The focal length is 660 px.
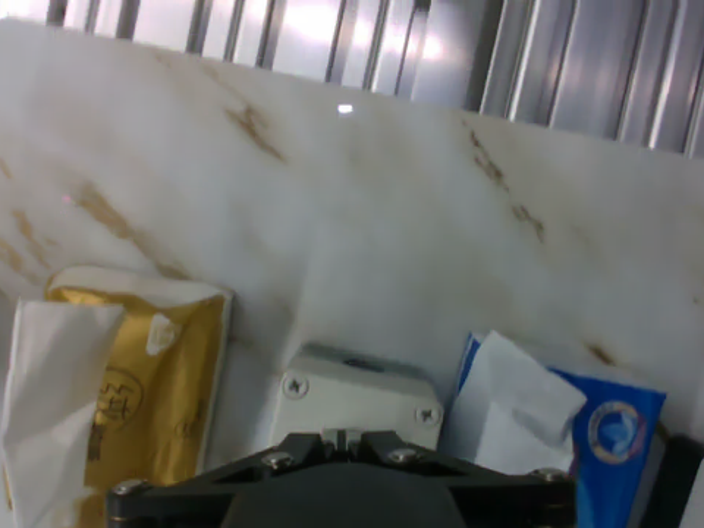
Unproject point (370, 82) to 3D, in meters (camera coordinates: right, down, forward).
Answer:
(0.010, -0.102, 0.373)

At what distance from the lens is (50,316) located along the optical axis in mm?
293

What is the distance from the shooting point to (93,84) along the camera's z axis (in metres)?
0.372

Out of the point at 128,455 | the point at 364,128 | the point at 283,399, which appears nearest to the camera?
the point at 283,399

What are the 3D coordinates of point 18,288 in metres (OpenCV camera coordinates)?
(-0.188, 0.014, 0.376)

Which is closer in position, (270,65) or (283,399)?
(283,399)

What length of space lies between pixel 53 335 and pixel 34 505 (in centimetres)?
7.2

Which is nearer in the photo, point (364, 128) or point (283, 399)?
point (283, 399)

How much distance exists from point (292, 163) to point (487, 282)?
0.129 meters

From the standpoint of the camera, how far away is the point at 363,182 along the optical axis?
14.66 inches

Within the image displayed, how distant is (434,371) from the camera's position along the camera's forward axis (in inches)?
14.79

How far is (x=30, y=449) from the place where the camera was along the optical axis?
291mm

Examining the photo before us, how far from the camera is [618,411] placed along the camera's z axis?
12.90 inches

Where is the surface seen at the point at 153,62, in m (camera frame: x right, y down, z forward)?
(-0.111, -0.113, 0.371)

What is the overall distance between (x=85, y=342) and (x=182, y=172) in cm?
11.5

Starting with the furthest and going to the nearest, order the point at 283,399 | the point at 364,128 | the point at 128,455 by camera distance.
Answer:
1. the point at 364,128
2. the point at 128,455
3. the point at 283,399

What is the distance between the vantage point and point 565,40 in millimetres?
372

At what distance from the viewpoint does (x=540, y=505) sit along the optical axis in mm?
120

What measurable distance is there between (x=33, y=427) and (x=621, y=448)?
274 mm

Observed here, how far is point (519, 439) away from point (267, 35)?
9.96 inches

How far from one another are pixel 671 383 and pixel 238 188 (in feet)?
0.877

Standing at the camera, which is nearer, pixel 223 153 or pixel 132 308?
pixel 132 308

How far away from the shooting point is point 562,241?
0.373 meters
